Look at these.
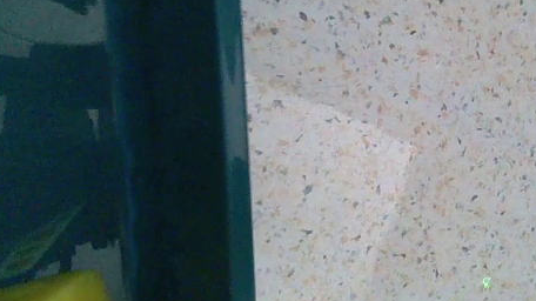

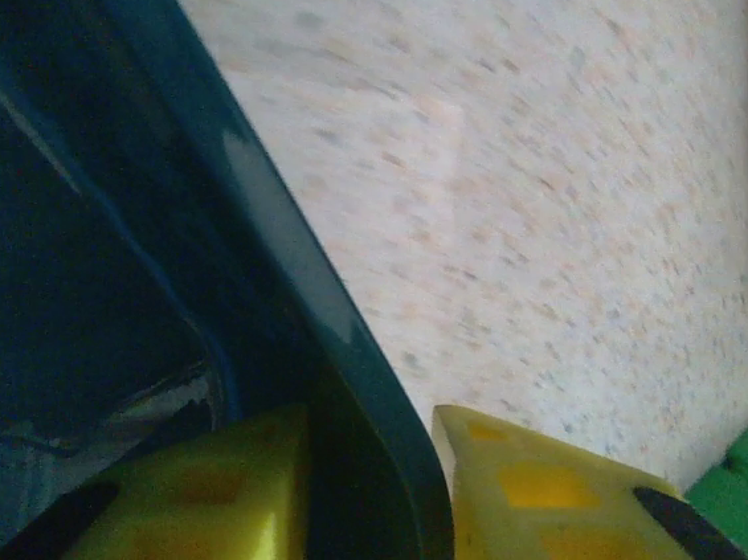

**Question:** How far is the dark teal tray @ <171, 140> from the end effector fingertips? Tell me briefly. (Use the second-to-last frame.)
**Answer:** About 5.8cm from the dark teal tray @ <171, 140>.

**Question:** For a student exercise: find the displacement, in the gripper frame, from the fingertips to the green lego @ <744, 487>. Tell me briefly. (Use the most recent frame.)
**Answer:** Should be 16.5cm right, 12.7cm down and 8.8cm forward.

